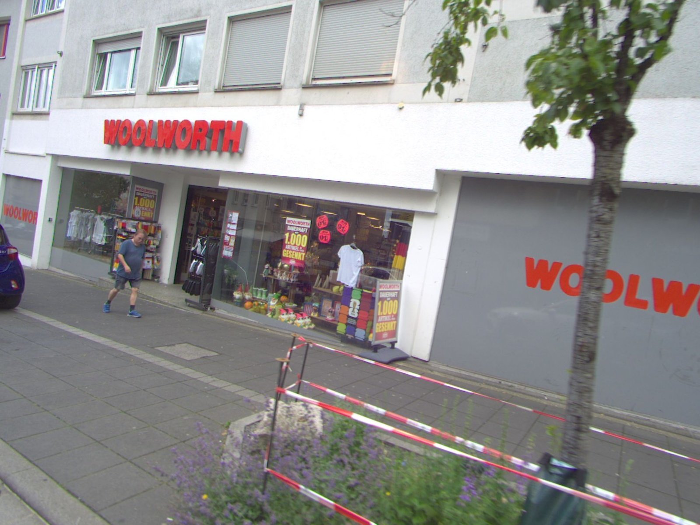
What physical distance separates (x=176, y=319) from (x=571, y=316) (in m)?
6.60

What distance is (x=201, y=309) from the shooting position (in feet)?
30.8

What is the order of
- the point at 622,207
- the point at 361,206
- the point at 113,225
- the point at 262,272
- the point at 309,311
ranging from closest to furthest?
1. the point at 622,207
2. the point at 361,206
3. the point at 309,311
4. the point at 262,272
5. the point at 113,225

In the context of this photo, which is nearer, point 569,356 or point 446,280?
point 569,356

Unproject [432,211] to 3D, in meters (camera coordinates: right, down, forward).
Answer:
(1.26, -0.73, 6.52)

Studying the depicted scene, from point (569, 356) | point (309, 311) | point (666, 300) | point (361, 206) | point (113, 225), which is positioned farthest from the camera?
point (113, 225)

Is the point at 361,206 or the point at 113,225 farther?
the point at 113,225

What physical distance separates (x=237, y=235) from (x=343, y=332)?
3.35 metres

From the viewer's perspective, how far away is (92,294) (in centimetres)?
988

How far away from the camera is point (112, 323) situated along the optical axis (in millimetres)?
7222

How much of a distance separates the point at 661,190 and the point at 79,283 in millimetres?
12490

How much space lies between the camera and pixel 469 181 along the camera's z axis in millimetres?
6306

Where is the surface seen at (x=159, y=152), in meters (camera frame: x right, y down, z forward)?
(-4.30, -2.39, 10.09)

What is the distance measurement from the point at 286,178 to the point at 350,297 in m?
2.51

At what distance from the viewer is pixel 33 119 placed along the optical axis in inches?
585

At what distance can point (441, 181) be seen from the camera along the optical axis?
255 inches

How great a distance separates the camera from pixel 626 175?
6.50 ft

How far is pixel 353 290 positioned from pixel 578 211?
363 centimetres

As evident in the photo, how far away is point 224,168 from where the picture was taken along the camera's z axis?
8.86 m

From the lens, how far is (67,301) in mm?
8801

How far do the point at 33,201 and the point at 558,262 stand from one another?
15961mm

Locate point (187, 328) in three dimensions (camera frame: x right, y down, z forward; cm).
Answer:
(-271, 108, 738)

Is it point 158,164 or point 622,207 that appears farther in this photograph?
point 158,164
